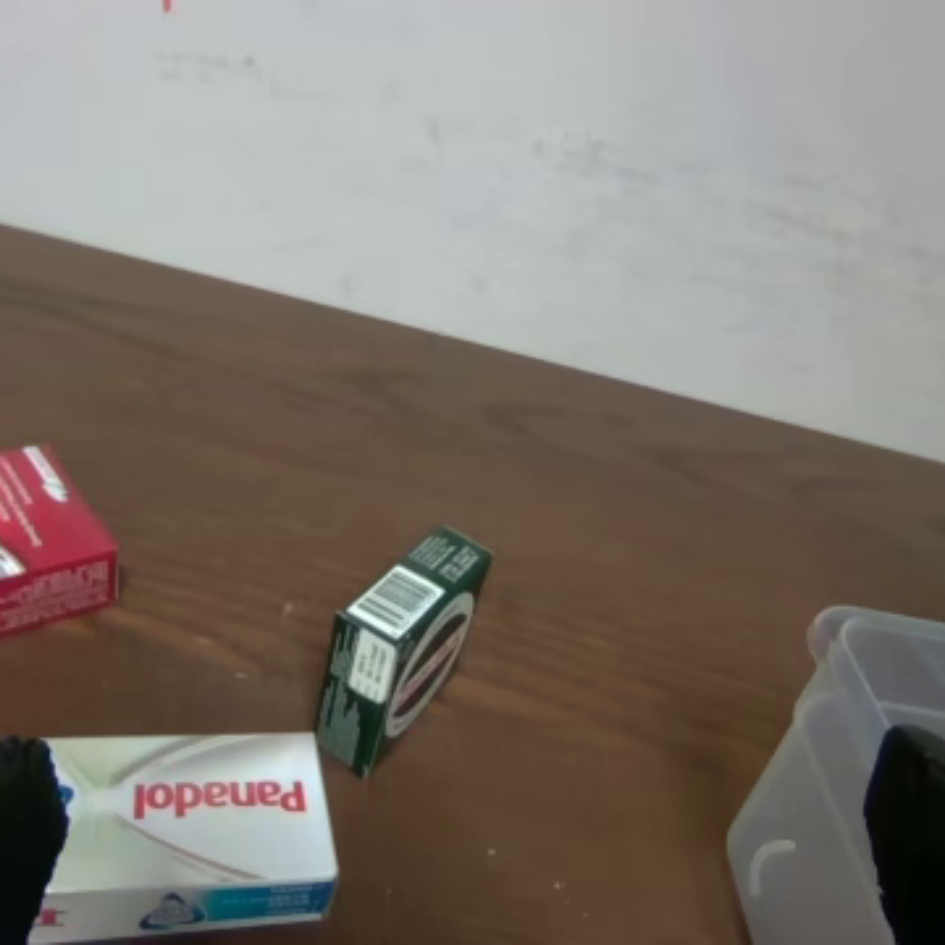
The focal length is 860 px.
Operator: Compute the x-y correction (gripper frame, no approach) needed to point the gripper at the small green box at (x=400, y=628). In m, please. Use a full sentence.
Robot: The gripper should go 0.013 metres to the left and 0.085 metres down.
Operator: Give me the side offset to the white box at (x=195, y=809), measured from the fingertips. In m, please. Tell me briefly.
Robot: I'd say 0.068 metres to the left.
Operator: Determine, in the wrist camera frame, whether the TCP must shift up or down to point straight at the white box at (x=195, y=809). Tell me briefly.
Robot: Down.
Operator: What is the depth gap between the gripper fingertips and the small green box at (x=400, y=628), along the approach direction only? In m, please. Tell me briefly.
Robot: Still 0.143 metres.
